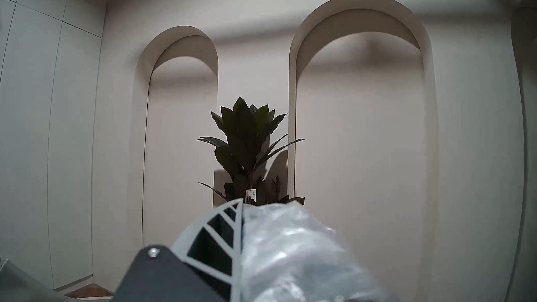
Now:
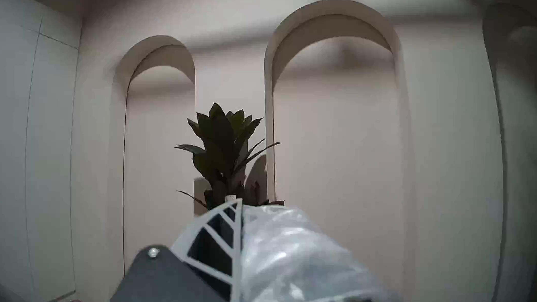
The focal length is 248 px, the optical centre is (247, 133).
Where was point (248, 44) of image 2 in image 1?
[273, 37]
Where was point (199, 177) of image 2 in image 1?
[220, 169]
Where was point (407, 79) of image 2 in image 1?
[435, 80]
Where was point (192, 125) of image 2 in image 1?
[215, 118]
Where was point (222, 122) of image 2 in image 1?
[246, 117]
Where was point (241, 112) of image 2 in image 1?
[265, 107]
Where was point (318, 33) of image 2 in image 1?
[344, 28]
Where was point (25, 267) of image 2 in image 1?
[43, 252]
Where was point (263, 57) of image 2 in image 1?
[288, 50]
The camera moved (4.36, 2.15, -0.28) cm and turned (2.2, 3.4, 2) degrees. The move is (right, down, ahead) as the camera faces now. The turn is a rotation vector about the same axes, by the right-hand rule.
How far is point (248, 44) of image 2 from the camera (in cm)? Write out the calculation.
Match in image 1: (273, 37)
Lens distortion: small
With the camera's turn undone = (273, 37) rotated by (-2.2, -3.4, -2) degrees = (255, 48)
Parallax in x = 255 - 248 = 7 px, too small to triangulate
Depth: about 159.2 cm
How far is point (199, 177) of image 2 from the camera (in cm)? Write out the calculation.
Match in image 1: (220, 169)
Lens distortion: small
With the camera's turn undone = (220, 169) rotated by (-2.2, -3.4, -2) degrees = (206, 180)
Parallax in x = 206 - 199 = 7 px, too small to triangulate
Depth: about 162.1 cm
